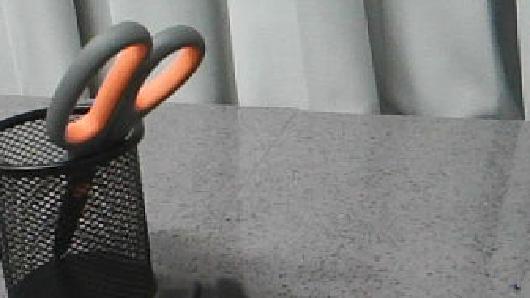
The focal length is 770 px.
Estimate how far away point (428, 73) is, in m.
0.666
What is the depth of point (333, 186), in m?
0.533
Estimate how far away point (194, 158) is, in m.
0.597
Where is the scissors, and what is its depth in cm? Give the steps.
Pixel: (125, 96)
Edge pixels: (61, 145), (167, 28)
Size in pixels = sqrt((167 - 61)^2 + (145 - 28)^2) = 158 px
Physical size: about 7.2 cm
Depth = focal length * physical size / size in pixels = 770 * 7.2 / 158 = 35.1 cm
